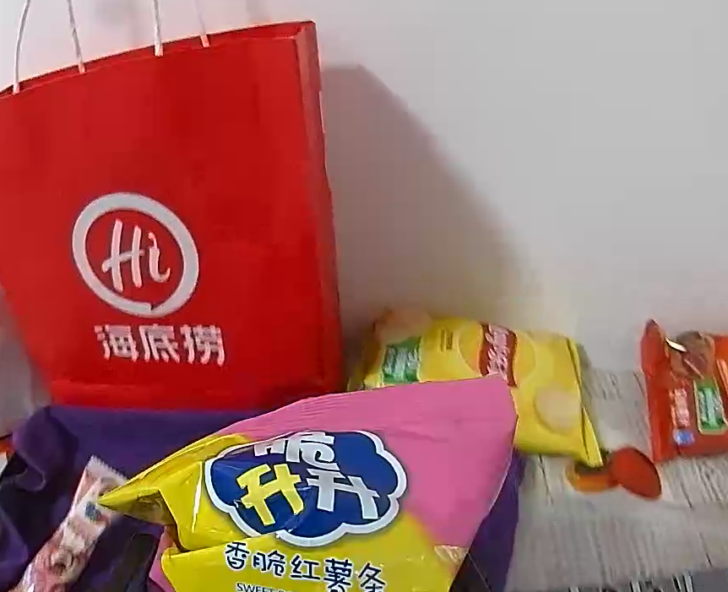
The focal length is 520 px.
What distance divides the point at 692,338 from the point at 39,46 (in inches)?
22.77

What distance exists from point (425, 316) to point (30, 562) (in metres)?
0.338

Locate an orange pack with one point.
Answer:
[726, 395]

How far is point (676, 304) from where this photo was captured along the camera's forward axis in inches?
16.38

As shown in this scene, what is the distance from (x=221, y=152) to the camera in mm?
249

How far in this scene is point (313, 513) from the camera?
0.083m

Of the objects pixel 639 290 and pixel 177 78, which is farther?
pixel 639 290

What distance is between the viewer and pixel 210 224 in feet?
0.895

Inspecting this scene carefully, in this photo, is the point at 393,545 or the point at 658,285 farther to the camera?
the point at 658,285

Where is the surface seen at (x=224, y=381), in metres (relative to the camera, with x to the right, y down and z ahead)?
(-0.093, 0.056, 0.333)

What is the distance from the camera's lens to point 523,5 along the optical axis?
0.999ft

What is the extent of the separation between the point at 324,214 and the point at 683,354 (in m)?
0.317

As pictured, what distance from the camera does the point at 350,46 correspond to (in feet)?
1.074

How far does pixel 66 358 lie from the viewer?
1.099 ft

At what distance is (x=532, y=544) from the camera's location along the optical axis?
0.951 feet

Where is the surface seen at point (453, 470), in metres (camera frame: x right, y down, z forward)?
(0.019, 0.034, 0.098)

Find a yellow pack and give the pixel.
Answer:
[481,370]

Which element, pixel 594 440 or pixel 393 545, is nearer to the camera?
pixel 393 545

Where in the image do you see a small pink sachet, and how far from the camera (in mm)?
[59,556], 240 mm

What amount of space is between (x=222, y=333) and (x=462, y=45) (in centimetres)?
25.2
